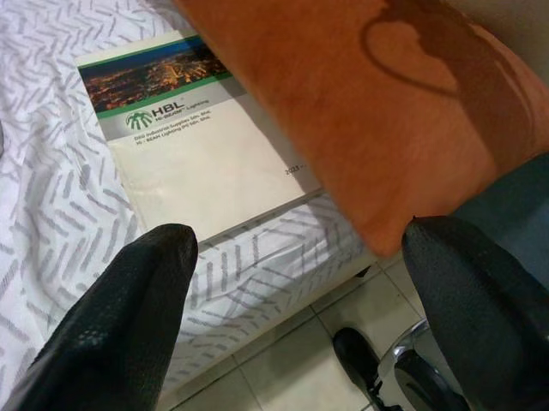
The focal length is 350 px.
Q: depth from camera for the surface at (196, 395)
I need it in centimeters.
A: It's about 65.0 centimeters away.
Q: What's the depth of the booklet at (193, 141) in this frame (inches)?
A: Roughly 13.9 inches.
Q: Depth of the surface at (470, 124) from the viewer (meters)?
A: About 0.255 meters from the camera.
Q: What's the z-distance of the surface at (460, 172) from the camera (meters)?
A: It's roughly 0.247 meters from the lens.
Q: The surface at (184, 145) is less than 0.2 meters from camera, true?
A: Nope
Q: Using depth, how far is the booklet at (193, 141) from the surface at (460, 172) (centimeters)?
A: About 24.6 centimeters.
